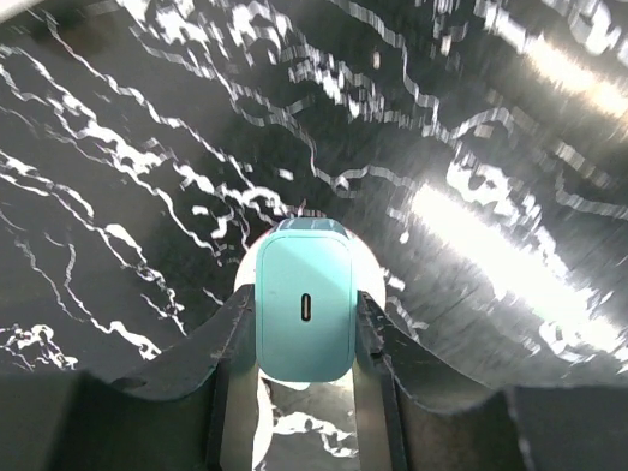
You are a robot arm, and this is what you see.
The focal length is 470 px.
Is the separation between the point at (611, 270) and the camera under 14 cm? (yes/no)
No.
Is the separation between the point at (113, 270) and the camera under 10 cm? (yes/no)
No.
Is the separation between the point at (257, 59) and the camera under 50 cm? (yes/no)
Yes.
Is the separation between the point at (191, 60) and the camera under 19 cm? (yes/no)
No.
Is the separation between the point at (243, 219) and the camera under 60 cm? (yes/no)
Yes.
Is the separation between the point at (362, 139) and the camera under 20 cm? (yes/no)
No.
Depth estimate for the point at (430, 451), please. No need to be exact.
6 cm.
